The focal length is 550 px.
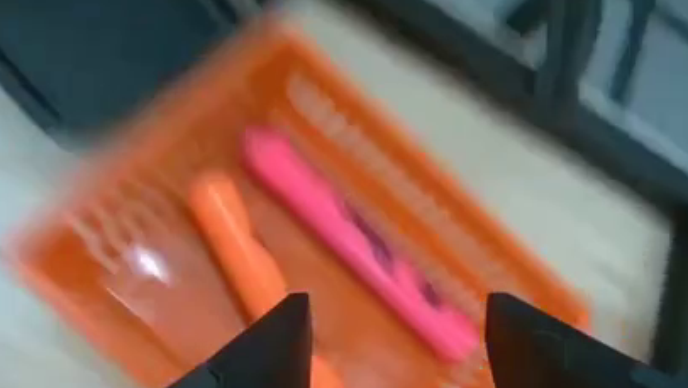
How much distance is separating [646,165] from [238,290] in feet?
0.712

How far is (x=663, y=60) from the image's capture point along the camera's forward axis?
5.676ft

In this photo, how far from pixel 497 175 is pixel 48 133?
0.646 feet

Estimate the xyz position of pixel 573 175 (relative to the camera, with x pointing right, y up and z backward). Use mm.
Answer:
(120, 10, -286)

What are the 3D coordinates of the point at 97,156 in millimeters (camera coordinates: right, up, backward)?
(-94, 14, -210)

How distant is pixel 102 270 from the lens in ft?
0.597

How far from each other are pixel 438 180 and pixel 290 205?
61 mm

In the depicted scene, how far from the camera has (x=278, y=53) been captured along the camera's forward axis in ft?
0.611

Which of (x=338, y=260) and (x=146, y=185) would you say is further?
(x=338, y=260)

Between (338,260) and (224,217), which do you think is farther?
(338,260)

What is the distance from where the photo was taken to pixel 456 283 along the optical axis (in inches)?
8.71

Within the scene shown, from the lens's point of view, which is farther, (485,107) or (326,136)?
(485,107)

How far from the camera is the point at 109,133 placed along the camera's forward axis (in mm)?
213

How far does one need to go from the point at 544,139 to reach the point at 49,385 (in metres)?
0.245

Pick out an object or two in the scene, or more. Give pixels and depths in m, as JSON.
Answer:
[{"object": "pink marker", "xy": [344, 239], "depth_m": 0.214}, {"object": "orange marker", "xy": [253, 275], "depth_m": 0.196}, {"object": "small orange bin", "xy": [141, 231], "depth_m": 0.188}]

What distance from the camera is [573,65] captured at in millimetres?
260

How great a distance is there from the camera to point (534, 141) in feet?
0.933

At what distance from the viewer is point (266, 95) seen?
200 mm
